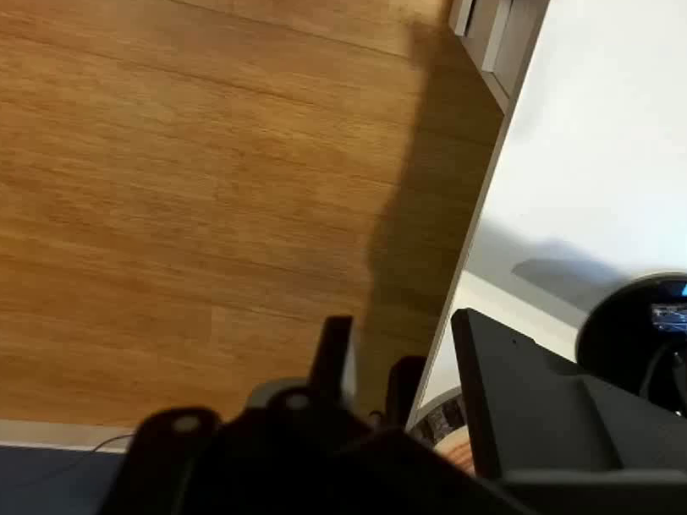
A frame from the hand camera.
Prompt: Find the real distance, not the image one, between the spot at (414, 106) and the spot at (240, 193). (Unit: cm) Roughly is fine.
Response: 49 cm

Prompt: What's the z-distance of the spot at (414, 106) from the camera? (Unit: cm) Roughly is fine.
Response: 149 cm

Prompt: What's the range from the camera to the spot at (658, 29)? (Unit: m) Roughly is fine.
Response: 0.54 m

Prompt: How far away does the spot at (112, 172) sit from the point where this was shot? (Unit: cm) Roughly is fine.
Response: 160 cm

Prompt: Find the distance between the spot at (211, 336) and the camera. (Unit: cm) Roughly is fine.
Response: 183 cm

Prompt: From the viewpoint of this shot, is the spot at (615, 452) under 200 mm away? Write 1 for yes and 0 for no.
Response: 0

